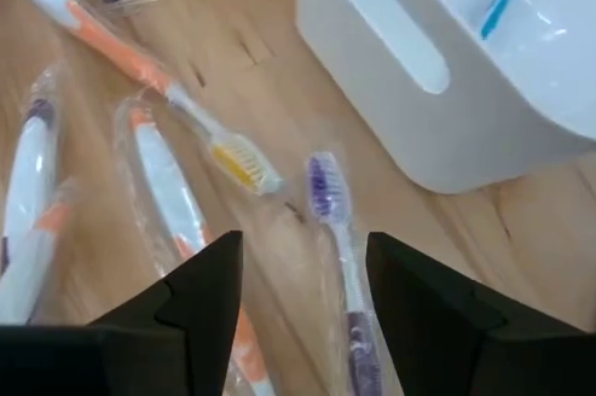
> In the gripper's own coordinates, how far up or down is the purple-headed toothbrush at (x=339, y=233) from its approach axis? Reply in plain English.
Go 22 mm down.
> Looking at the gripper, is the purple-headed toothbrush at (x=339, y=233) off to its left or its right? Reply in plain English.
Right, that's it.
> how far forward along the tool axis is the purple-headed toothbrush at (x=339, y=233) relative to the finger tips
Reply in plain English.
48 mm along the approach axis.
